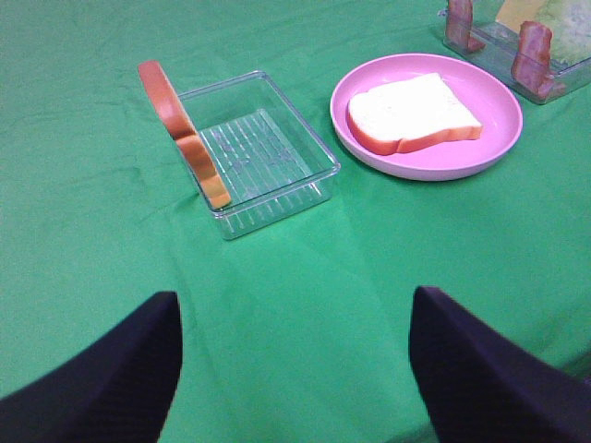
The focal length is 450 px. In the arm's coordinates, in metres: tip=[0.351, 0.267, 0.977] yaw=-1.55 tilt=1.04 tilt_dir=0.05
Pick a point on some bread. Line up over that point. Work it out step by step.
Bread: at (407, 115)
Going straight down, the gripper lands: below the image
Gap right in the image ≈ 0.123 m
Gap up in the image ≈ 0.349 m
Image right, in the arm's axes = (cos(yaw), sin(yaw)) = (cos(-1.55), sin(-1.55)) = (0.021, -1.000)
Image up, in the arm's axes = (-sin(yaw), cos(yaw)) = (1.000, 0.021)
Move = gap right * image right + gap up * image up = 0.123 * (0.021, -1.000) + 0.349 * (1.000, 0.021) = (0.352, -0.116) m
Target = tip + move = (0.351, 0.267) + (0.352, -0.116) = (0.703, 0.151) m
Length of the move = sqrt(0.352^2 + (-0.116)^2) = 0.371 m
Lined up to begin with (within 0.02 m)? 0.371 >= 0.02, so no
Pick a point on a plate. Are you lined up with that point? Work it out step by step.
Plate: at (448, 161)
Going straight down, the gripper lands: below the image
Gap right in the image ≈ 0.162 m
Gap up in the image ≈ 0.293 m
Image right, in the arm's axes = (cos(yaw), sin(yaw)) = (cos(-1.55), sin(-1.55)) = (0.021, -1.000)
Image up, in the arm's axes = (-sin(yaw), cos(yaw)) = (1.000, 0.021)
Move = gap right * image right + gap up * image up = 0.162 * (0.021, -1.000) + 0.293 * (1.000, 0.021) = (0.296, -0.156) m
Target = tip + move = (0.351, 0.267) + (0.296, -0.156) = (0.647, 0.111) m
Length of the move = sqrt(0.296^2 + (-0.156)^2) = 0.335 m
Lined up (within 0.02 m)? 0.335 >= 0.02, so no
